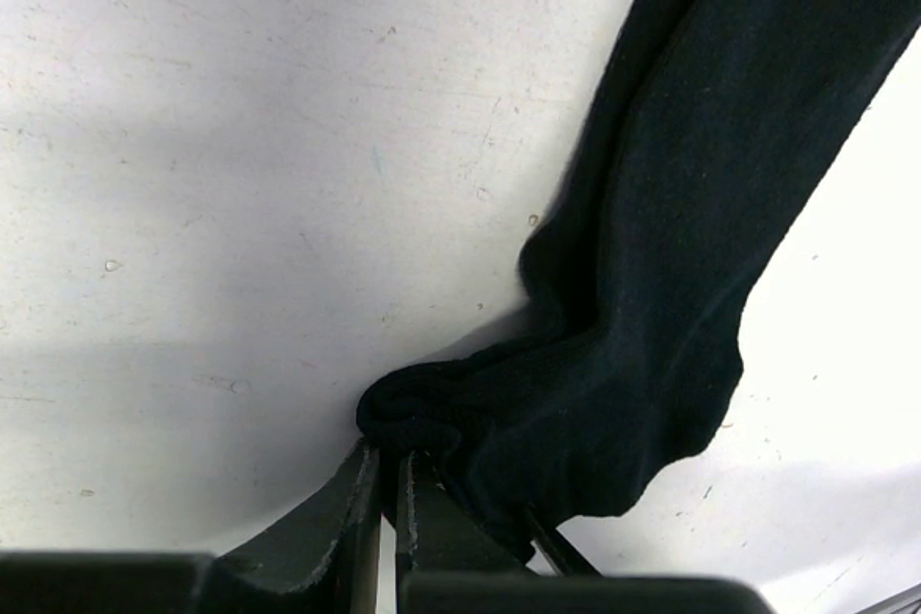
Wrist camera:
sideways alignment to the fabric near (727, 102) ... Right 3.1 inches.
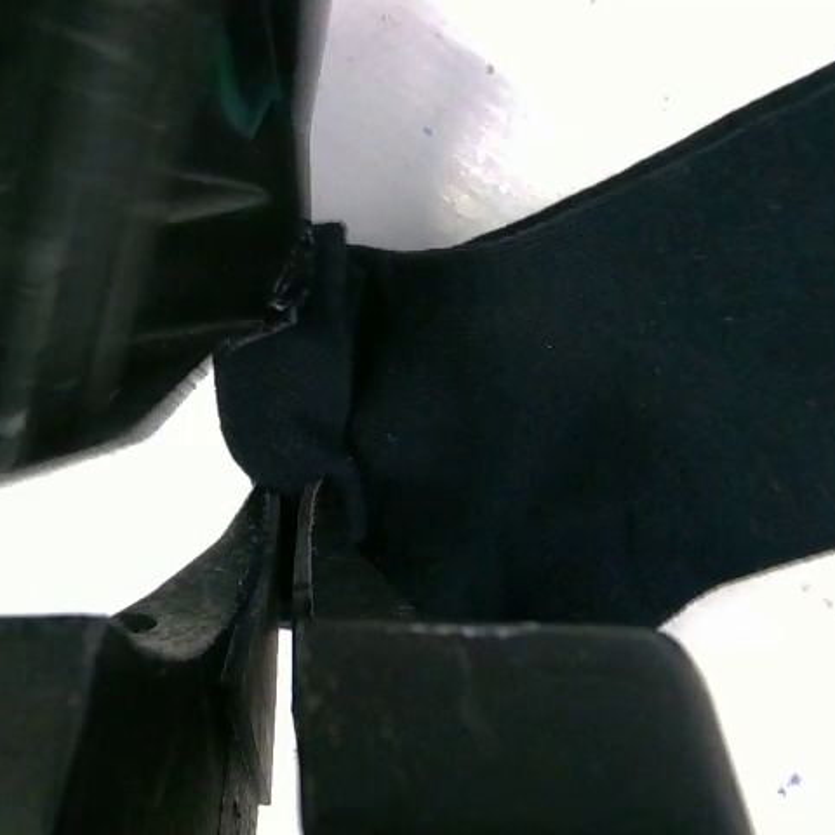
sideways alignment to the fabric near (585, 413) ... Right 2.4 inches.
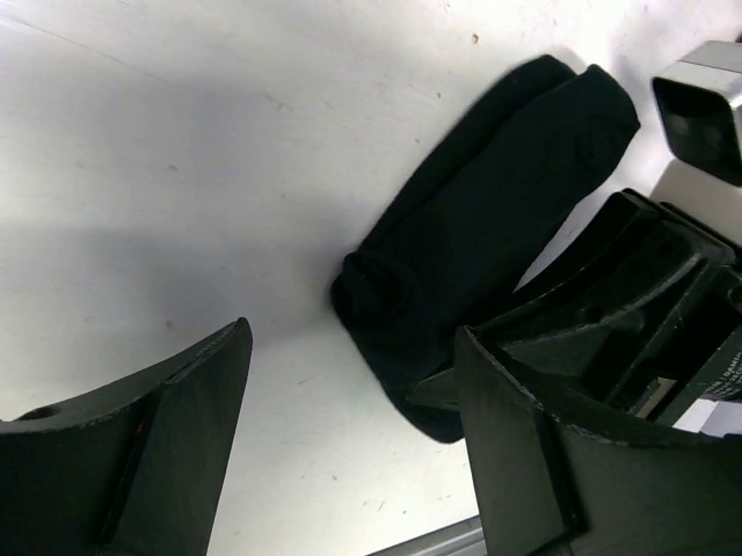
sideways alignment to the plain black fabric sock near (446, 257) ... Right 1.4 inches.
